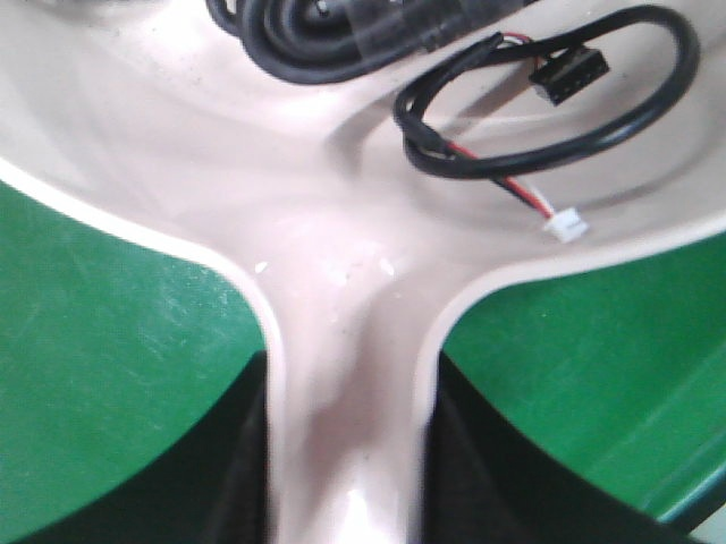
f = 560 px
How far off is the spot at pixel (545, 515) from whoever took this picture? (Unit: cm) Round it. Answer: 7 centimetres.
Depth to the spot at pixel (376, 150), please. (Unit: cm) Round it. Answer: 15 centimetres.
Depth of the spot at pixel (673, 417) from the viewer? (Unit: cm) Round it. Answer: 19 centimetres.
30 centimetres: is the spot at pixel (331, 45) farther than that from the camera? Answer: No.
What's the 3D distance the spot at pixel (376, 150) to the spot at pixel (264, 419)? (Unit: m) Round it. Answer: 0.08 metres.
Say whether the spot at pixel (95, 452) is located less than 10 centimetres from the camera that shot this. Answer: No.
